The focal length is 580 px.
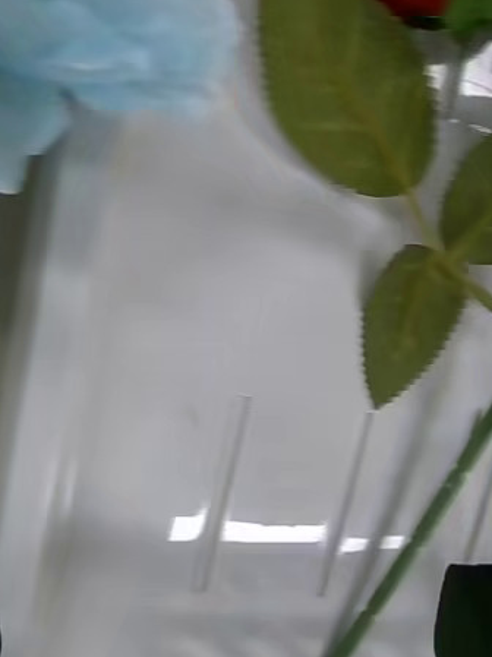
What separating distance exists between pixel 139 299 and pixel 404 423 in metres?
0.111

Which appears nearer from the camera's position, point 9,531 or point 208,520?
point 9,531

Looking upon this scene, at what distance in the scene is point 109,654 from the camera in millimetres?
215

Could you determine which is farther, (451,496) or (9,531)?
(451,496)

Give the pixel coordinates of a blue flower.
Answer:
(21,5)

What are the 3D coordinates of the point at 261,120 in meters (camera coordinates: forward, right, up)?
(0.186, 0.005, 0.068)

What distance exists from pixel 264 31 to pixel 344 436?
0.469ft

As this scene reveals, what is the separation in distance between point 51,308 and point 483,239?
0.146 meters

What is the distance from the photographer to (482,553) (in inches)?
9.71

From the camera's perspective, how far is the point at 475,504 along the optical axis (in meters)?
0.239

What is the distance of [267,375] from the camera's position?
20.6cm

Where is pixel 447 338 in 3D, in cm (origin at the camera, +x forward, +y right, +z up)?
(21.9, 7.4, -0.4)

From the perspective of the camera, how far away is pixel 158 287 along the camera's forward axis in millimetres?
188

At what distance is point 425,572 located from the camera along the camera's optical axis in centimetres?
24.0

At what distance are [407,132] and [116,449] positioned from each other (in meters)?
0.146

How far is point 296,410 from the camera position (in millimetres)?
211

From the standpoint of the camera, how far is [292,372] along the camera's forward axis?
208 mm
